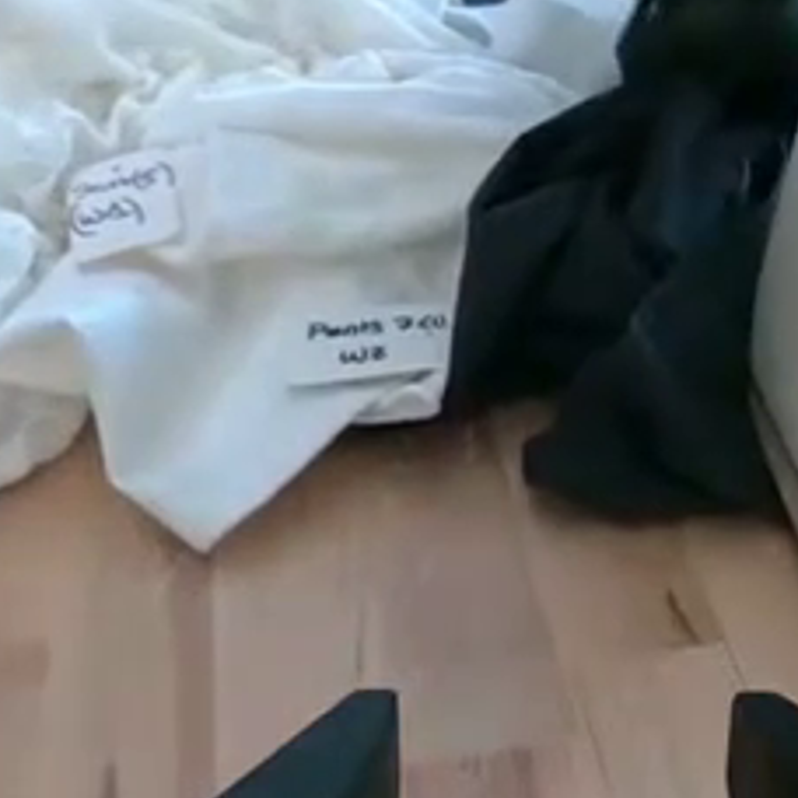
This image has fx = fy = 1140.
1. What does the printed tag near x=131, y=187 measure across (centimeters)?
3.3 cm
